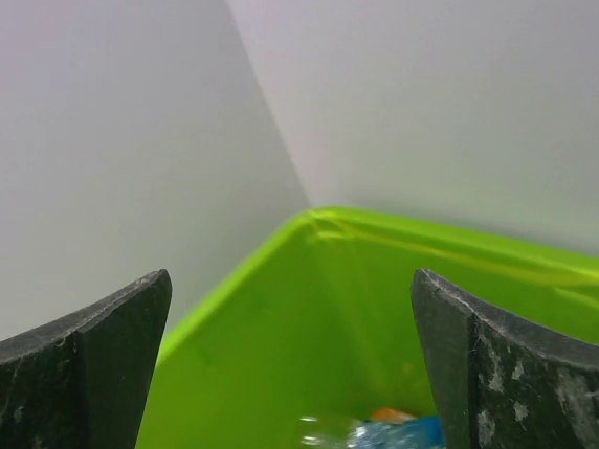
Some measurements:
> Which would the camera see as farther away: the surface at [488, 34] or the surface at [245, 150]?
The surface at [245, 150].
> the surface at [517, 402] further than 3.2 centimetres from cam
Yes.
> how far the surface at [110, 287] from the surface at [103, 122]
Roughly is fine.
15 centimetres.
> Figure out whether the surface at [331, 143] or the surface at [103, 122] is nearer the camera.
The surface at [103, 122].
> How far from the camera would you say the surface at [110, 287] is? Roughly is fine.
37 centimetres.
> Let me check the distance from the surface at [517, 402] to the surface at [168, 119]. Roughly is fine.
37 centimetres.
> depth of the surface at [168, 119]
Roughly is fine.
38 centimetres.
> What's the straight distance from the surface at [245, 150] over to the surface at [331, 143]? Roughly is fine.
9 centimetres.
